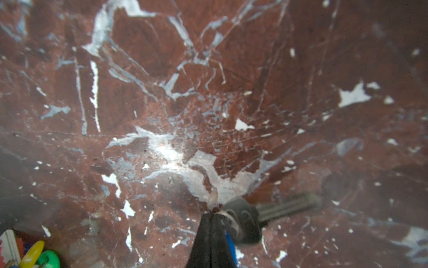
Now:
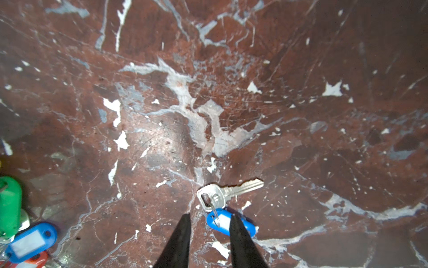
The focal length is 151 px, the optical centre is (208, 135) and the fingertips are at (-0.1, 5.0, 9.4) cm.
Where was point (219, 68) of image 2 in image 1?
[196, 116]
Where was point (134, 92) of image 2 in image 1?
[124, 162]
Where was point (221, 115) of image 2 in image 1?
[216, 163]
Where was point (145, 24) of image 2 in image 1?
[114, 100]
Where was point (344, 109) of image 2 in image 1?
[382, 114]
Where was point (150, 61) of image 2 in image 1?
[129, 131]
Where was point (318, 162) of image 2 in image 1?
[367, 189]
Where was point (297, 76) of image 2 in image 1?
[293, 95]
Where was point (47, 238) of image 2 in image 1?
out of view
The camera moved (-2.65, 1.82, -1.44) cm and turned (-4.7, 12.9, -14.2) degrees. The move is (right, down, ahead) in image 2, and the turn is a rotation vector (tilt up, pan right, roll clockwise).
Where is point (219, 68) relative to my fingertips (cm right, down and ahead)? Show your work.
Match in image 1: (196, 116)
Lens distortion: small
Corrected for the turn = (196, 116) rotated by (4.7, -12.9, 14.2) degrees = (167, 95)
Shift in x = 167 − 219 = -52 px
Pixels from centre = 167 − 208 = -41 px
Depth = (focal length × move right − pixels from centre × move ahead) ÷ shift = (151 × (-2.65) − (-41) × (-1.44)) ÷ (-52) = (-400.15 − 59.04) ÷ (-52) = -459.19 ÷ (-52) = 8.8 cm
Right of the camera ≈ 0.6 cm
Down from the camera ≈ -3.7 cm
From the fingertips = (right, down, depth) − fingertips = (0.6, -3.7, 8.8) − (-0.1, 5.0, 9.4) = (0.7, -8.7, -0.6) cm
If I closed now, would that point be between the fingertips? no
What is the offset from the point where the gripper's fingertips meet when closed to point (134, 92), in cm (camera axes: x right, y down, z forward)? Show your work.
Match in image 1: (124, 162)
Lens distortion: small
Corrected for the turn = (124, 162) rotated by (4.7, -12.9, 14.2) degrees = (70, 123)
Shift in x = 70 − 134 = -64 px
Pixels from centre = 70 − 208 = -138 px
Depth = (focal length × move right − pixels from centre × move ahead) ÷ shift = (151 × (-2.65) − (-138) × (-1.44)) ÷ (-64) = (-400.15 − 198.72) ÷ (-64) = -598.87 ÷ (-64) = 9.4 cm
Right of the camera ≈ -4.6 cm
Down from the camera ≈ -2.5 cm
From the fingertips = (right, down, depth) − fingertips = (-4.6, -2.5, 9.4) − (-0.1, 5.0, 9.4) = (-4.5, -7.5, 0.0) cm
If I closed now, would that point be between the fingertips? no
